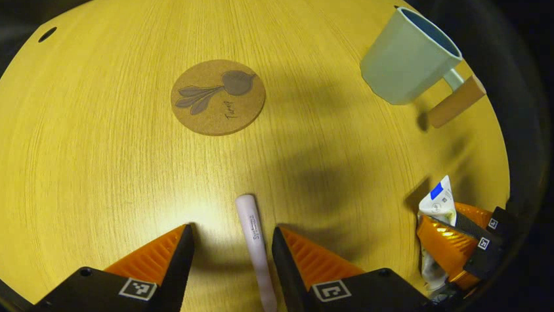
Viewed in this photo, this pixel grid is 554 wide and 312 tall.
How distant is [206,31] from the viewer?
20.6cm

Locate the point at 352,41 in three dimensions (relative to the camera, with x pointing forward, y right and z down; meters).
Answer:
(0.225, 0.108, -0.165)

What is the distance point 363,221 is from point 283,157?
0.101 metres

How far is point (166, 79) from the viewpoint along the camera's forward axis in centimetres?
18.4

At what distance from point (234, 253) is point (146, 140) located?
0.447 ft

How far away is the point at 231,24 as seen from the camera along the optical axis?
210 mm

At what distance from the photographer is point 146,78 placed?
182mm

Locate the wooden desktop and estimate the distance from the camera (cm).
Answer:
(90,157), 14.8 cm

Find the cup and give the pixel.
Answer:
(405, 66)

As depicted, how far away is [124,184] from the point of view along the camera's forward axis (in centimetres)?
14.8

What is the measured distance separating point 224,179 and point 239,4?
27.8cm

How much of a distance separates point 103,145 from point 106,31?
0.250 metres

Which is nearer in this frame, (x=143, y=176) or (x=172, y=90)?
(x=143, y=176)

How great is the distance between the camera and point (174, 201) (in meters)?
0.152

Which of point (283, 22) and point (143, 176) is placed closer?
point (143, 176)

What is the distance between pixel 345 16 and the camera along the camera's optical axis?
25.8cm

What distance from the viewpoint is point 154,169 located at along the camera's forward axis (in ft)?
0.515

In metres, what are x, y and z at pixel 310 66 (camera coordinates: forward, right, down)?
(0.203, 0.039, -0.106)

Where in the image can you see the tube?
(437, 203)

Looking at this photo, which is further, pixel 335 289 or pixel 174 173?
pixel 174 173
